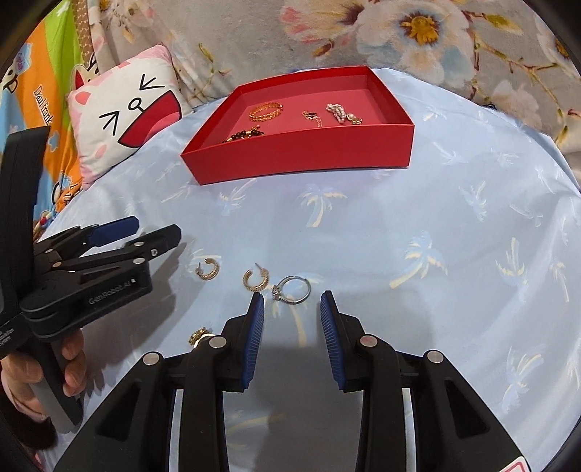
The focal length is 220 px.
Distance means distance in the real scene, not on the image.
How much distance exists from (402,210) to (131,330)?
0.811ft

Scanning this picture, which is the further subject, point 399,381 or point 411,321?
point 411,321

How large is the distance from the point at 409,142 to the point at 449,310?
0.151 meters

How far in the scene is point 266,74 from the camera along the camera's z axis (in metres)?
0.415

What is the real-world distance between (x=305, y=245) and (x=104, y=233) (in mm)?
183

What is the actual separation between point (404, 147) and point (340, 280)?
0.471ft

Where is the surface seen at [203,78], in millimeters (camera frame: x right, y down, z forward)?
(-243, -456, 458)

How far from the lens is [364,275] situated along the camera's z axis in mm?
142

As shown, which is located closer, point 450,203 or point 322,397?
point 322,397

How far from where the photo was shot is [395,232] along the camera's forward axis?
160 millimetres

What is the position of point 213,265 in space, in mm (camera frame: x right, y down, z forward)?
(-62, 16, 169)

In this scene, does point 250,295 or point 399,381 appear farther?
point 250,295

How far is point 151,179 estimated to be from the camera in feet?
1.001

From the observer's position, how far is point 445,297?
118mm

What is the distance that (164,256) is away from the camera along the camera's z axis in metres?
0.185

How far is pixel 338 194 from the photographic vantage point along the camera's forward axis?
0.198 m

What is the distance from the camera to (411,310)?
120mm

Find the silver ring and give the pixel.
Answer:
(292,289)
